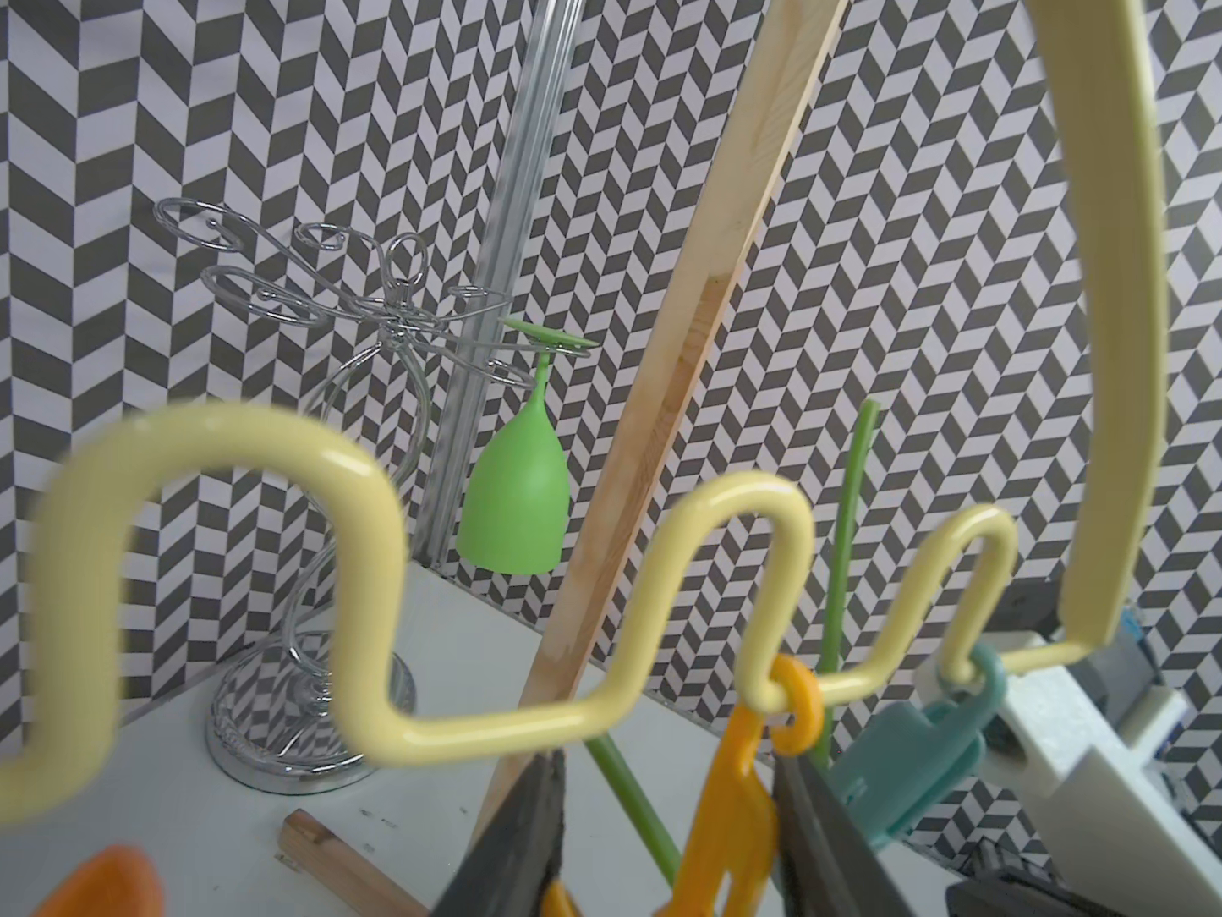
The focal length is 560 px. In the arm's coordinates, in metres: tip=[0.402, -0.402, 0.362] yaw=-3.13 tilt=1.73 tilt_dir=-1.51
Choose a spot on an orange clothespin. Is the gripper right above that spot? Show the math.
Orange clothespin: at (736, 820)
Where the gripper would land: (639, 766)
Error right in the picture ≈ 0.014 m
Error up in the picture ≈ -0.008 m
Picture right, in the arm's axes = (cos(yaw), sin(yaw)) = (cos(-3.13), sin(-3.13)) = (-1.000, -0.012)
Picture up, in the arm's axes = (-sin(yaw), cos(yaw)) = (0.012, -1.000)
Move = error right · picture right + error up · picture up = 0.014 · (-1.000, -0.012) + (-0.008) · (0.012, -1.000) = (-0.014, 0.008) m
Goal = tip + move = (0.402, -0.402) + (-0.014, 0.008) = (0.388, -0.394) m
Distance to move = √((-0.014)² + 0.008²) = 0.016 m
Lined up (within 0.02 m)? 0.016 < 0.02, so yes
